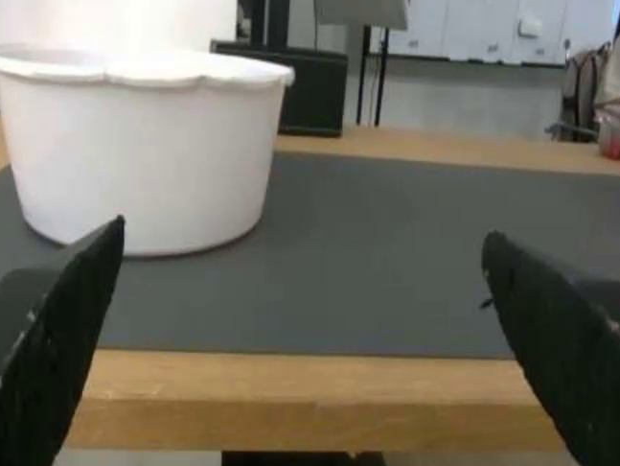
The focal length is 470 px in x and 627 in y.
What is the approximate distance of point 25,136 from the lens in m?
0.28

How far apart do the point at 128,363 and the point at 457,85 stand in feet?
10.52

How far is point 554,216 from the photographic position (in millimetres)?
514

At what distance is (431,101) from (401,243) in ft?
9.59

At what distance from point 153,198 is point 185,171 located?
0.081ft

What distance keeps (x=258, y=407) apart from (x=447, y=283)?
177 mm

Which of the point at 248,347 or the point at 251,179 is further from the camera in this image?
the point at 251,179

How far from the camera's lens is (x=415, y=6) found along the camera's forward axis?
2814mm

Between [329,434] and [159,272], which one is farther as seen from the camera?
[159,272]

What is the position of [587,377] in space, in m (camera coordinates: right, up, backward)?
(0.056, -0.022, -0.098)

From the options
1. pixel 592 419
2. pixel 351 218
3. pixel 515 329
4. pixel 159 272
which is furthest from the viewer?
pixel 351 218

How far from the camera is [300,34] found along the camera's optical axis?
9.115 feet

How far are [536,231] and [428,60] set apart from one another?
8.622 ft

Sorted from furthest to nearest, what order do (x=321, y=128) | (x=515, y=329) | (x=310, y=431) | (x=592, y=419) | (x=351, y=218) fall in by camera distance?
(x=321, y=128)
(x=351, y=218)
(x=310, y=431)
(x=515, y=329)
(x=592, y=419)

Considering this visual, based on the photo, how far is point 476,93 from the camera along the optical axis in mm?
3202

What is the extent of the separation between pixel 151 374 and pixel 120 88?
0.13 meters

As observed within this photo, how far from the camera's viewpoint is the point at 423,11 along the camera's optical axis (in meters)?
2.83

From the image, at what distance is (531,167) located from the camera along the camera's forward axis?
0.70 m

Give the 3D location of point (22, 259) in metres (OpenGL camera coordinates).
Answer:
(-0.195, -0.013, -0.297)

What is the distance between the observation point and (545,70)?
3229 mm

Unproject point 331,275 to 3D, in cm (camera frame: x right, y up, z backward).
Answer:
(1.4, -2.3, -33.9)

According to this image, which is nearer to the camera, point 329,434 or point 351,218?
point 329,434

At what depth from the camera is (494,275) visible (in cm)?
13.3
